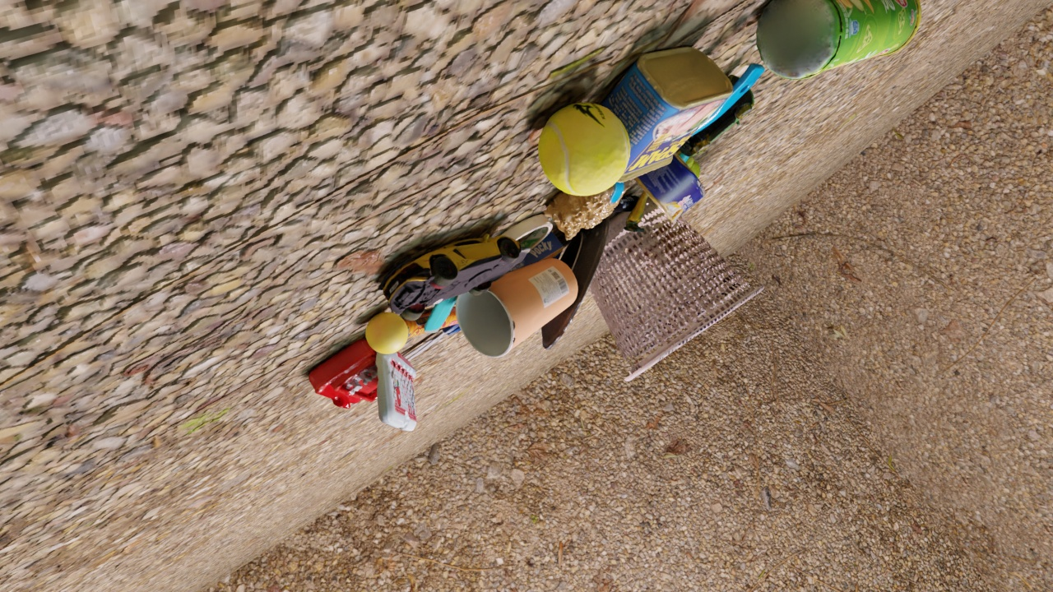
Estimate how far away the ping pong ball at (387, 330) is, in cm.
72.3
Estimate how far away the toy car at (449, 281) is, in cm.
67.5
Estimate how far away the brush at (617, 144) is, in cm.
69.8
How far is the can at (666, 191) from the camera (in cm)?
81.5
